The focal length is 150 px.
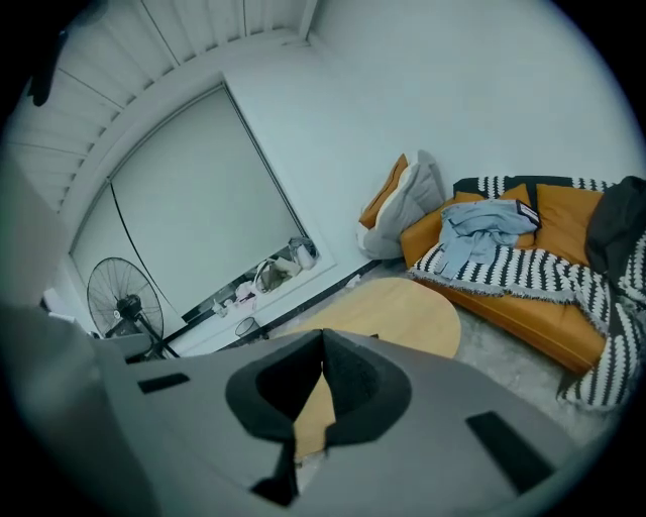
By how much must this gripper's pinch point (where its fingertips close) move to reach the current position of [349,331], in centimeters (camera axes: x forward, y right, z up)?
(41.8, 11.0, -22.8)

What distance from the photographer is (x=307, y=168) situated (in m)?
1.184

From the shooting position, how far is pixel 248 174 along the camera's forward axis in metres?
1.280

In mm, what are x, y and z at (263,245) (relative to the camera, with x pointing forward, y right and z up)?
(1494, -591, 102)

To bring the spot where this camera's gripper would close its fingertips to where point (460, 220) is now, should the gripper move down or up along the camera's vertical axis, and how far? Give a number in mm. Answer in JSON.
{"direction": "up", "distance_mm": 243}

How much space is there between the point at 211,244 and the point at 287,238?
2.538 ft

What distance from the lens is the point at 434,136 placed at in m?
0.766

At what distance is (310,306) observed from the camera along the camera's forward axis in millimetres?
1513

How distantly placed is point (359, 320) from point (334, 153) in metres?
1.327

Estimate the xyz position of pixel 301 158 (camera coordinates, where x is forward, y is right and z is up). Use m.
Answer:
(1.150, -0.174, 0.826)

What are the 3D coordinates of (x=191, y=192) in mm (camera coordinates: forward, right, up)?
(1136, -1257, 612)

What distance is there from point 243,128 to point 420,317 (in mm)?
1947

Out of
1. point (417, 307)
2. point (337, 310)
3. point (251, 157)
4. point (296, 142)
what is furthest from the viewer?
point (251, 157)

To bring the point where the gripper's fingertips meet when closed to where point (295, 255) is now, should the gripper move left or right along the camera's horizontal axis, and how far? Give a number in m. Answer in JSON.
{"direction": "left", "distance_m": 0.253}

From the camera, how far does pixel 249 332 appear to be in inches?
49.23

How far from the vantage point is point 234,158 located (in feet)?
3.918

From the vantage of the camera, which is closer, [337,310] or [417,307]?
[417,307]

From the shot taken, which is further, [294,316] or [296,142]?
[294,316]

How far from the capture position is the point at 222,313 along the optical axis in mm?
1359

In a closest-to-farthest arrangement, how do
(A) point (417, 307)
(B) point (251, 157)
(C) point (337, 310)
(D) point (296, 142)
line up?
(A) point (417, 307) → (C) point (337, 310) → (D) point (296, 142) → (B) point (251, 157)

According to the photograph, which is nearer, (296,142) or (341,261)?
(296,142)

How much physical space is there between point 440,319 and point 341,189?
123.5cm

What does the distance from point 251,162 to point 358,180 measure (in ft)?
3.416

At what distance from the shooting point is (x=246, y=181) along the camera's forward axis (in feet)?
4.233

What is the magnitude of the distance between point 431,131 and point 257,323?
7.093ft

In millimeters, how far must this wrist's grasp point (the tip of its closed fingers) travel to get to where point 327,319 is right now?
577

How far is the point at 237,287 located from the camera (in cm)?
148.9
